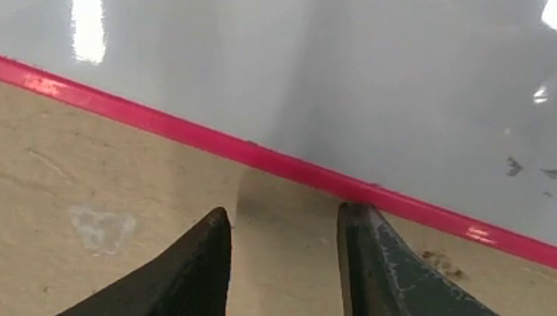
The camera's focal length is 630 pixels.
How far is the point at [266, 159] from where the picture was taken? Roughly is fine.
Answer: 15 cm.
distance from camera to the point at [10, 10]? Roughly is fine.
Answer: 14 cm.
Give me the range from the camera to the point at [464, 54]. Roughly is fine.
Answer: 13 cm.
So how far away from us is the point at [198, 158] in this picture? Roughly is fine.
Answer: 15 cm.
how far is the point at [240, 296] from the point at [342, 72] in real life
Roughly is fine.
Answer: 7 cm.
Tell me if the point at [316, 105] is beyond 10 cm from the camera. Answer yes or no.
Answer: Yes.
